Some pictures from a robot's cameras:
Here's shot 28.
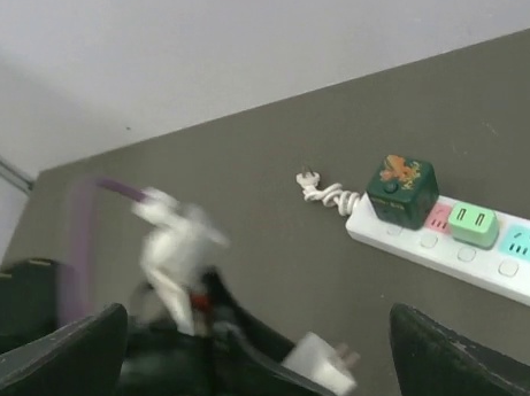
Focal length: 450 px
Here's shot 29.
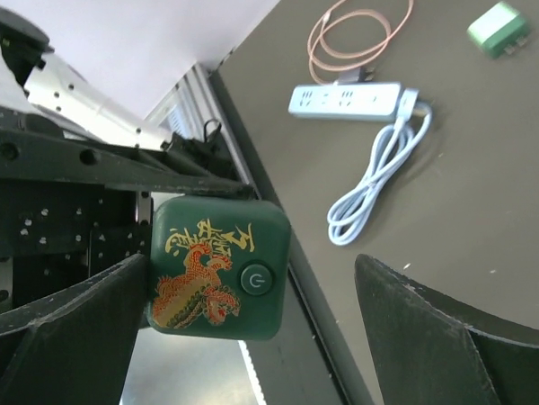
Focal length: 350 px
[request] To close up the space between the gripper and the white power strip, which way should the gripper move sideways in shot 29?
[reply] right
